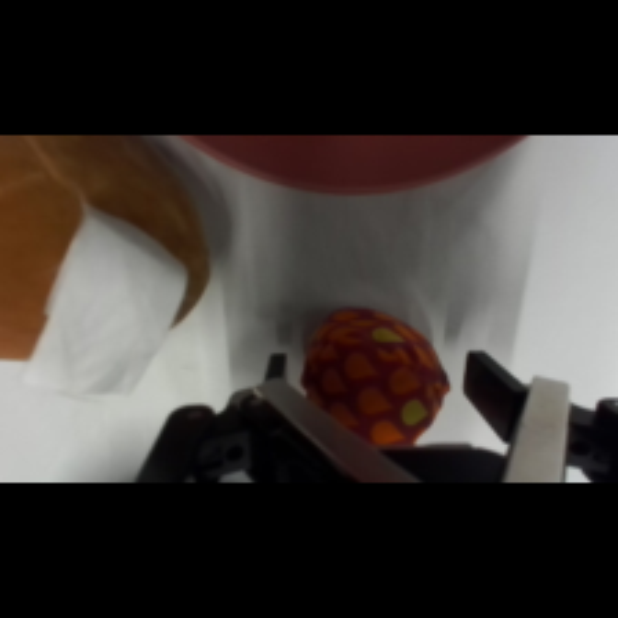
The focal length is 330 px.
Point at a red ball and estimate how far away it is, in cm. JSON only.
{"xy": [376, 376], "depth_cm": 12.0}
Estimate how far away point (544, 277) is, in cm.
16.3
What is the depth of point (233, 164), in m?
0.088
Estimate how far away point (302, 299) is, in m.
0.162
